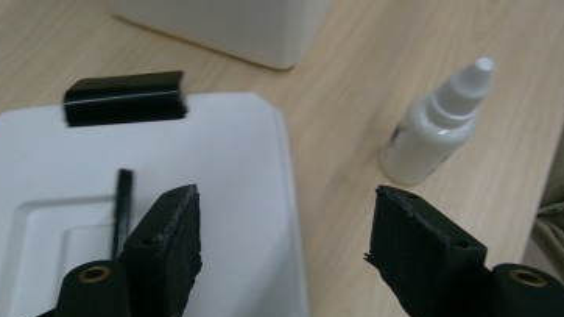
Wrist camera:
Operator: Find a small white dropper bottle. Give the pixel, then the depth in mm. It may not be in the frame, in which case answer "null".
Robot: (x=441, y=124), 151 mm
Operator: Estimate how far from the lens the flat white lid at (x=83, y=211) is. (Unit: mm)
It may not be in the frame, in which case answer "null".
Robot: I'd estimate 174 mm.
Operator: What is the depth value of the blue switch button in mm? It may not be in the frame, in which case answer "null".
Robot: null
